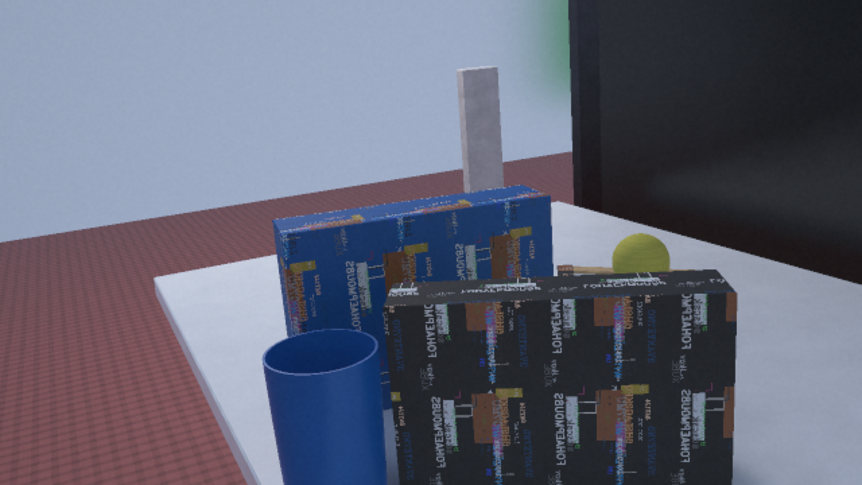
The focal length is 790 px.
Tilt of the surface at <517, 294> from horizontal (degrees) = 0
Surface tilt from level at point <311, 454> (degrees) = 88
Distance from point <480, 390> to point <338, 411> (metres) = 0.096
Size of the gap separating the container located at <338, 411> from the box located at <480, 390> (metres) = 0.007
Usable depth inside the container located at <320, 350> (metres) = 0.104
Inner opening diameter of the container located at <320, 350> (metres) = 0.075
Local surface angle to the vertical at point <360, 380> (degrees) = 1
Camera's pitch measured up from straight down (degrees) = 75
